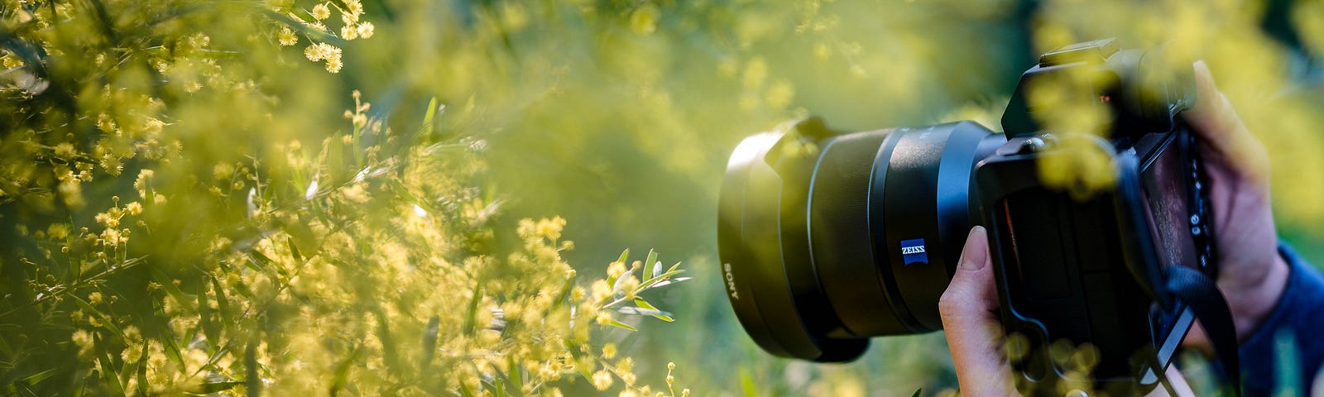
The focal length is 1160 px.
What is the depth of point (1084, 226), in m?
0.370
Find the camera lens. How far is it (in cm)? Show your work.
Position in the image: (845, 233)
Endpoints: (731, 299), (1004, 141)
Span in pixels = sqrt((1004 - 731)^2 + (299 - 141)^2) = 315 px
Physical span ≈ 13.0 cm
Distance from the camera = focal length * physical span / span in pixels = 1160 * 13.0 / 315 = 47.9 cm
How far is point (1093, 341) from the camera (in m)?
0.380
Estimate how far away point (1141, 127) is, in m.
0.406
